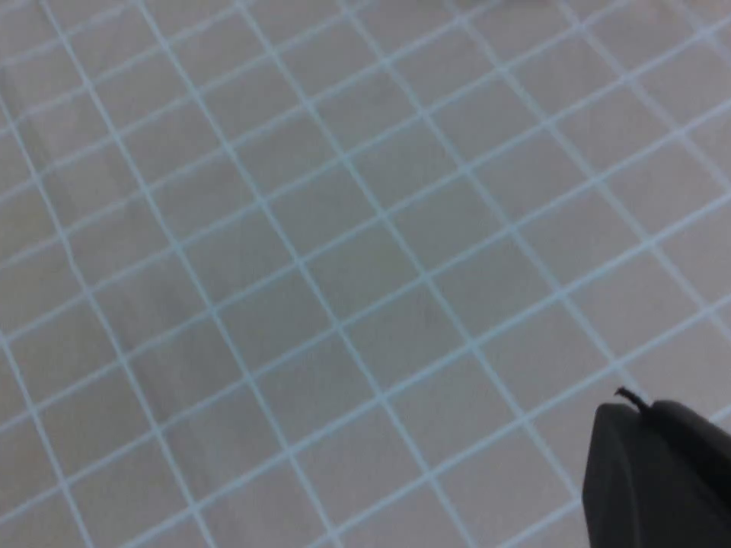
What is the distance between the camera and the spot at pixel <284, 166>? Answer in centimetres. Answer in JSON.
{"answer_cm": 36.9}
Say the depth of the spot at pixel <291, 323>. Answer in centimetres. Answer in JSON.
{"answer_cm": 33.6}
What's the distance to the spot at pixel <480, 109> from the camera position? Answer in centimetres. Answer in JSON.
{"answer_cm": 36.8}
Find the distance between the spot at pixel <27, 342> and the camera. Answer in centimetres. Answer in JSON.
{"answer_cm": 34.9}
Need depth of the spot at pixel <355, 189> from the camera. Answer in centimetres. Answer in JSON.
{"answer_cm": 35.9}
